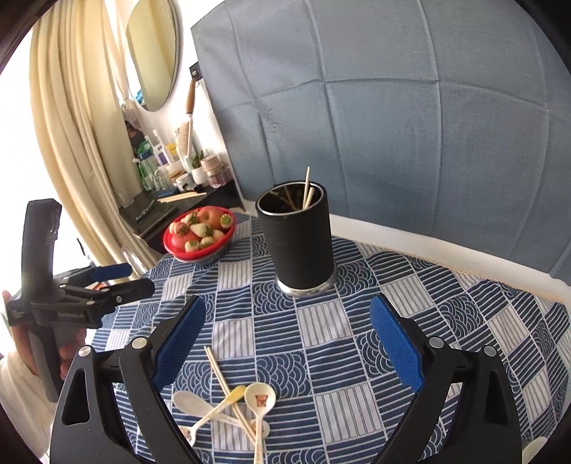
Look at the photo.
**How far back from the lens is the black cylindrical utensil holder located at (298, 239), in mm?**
300 mm

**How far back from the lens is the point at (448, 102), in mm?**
216 mm

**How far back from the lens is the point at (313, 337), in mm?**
299 mm

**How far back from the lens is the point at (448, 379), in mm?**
46 mm

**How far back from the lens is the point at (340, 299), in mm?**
341 mm

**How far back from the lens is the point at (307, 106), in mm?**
379 mm

